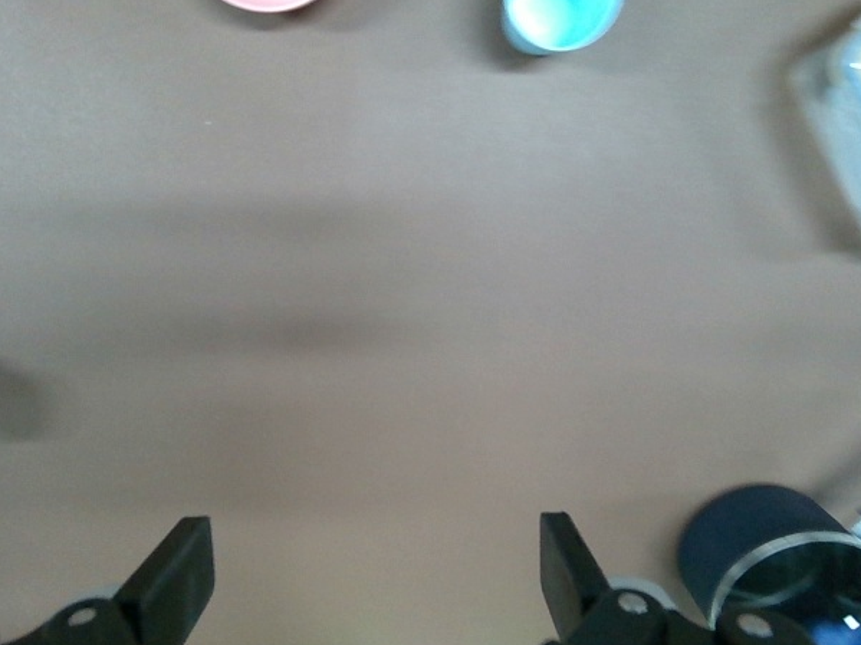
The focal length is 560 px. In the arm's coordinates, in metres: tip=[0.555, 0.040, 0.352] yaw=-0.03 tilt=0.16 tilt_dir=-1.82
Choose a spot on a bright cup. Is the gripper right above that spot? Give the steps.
Bright cup: at (554, 10)
Going straight down, the gripper lands at: (413, 277)
Error right in the picture ≈ 0.113 m
Error up in the picture ≈ 0.219 m
Picture right, in the arm's axes = (cos(yaw), sin(yaw)) = (cos(-0.03), sin(-0.03)) = (1.000, -0.030)
Picture up, in the arm's axes = (-sin(yaw), cos(yaw)) = (0.030, 1.000)
Move = error right × picture right + error up × picture up = 0.113 × (1.000, -0.030) + 0.219 × (0.030, 1.000) = (0.120, 0.216) m
Goal = tip + move = (0.555, 0.040) + (0.120, 0.216) = (0.675, 0.256) m
Length of the move = √(0.120² + 0.216²) = 0.247 m
Lined up (within 0.02 m)? 0.247 ≥ 0.02, so no
